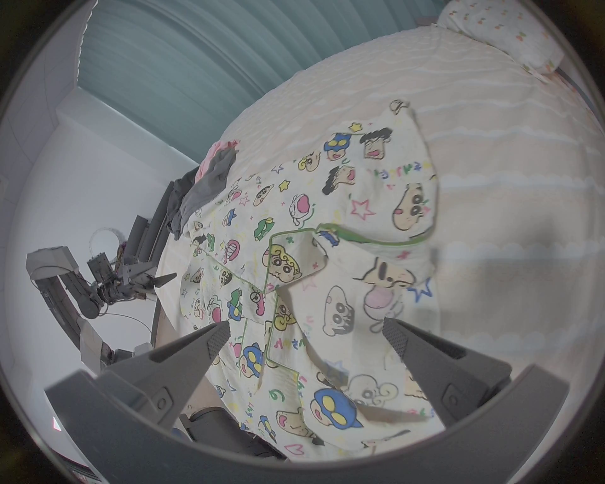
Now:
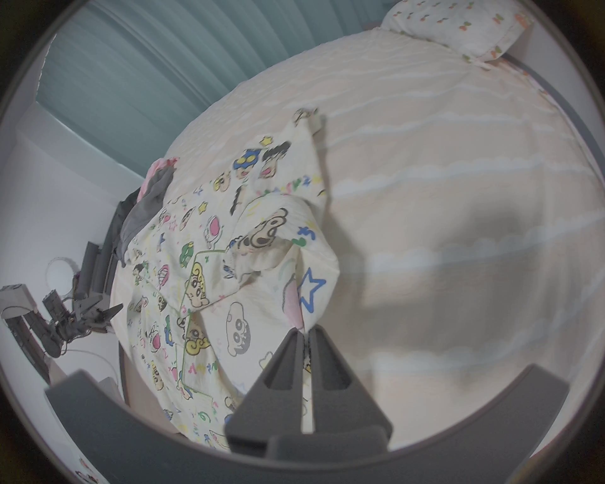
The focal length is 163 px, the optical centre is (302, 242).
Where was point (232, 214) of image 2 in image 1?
[327, 192]
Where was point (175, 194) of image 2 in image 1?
[244, 172]
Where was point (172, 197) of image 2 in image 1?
[241, 175]
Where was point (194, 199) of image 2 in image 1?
[272, 177]
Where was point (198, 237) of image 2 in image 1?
[280, 213]
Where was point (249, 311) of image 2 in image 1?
[354, 294]
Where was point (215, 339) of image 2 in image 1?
[304, 317]
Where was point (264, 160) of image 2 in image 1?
[361, 143]
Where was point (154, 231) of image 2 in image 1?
[221, 206]
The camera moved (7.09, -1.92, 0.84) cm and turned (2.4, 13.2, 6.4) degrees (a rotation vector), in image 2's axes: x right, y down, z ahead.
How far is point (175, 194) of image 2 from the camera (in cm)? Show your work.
Same point in image 1: (244, 172)
Lens distortion: too large to triangulate
Depth ≈ 37.8 cm
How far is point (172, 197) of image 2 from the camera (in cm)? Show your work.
Same point in image 1: (241, 175)
Lens distortion: too large to triangulate
Depth ≈ 38.4 cm
